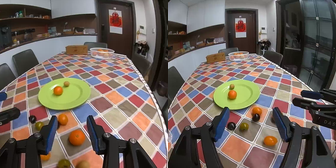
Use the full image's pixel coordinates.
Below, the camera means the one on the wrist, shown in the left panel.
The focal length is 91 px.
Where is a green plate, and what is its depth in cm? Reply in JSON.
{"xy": [79, 102], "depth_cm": 31.3}
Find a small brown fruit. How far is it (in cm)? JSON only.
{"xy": [66, 83], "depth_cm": 41.2}
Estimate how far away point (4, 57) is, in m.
0.822
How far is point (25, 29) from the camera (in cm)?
133.7
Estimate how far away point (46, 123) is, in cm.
27.0
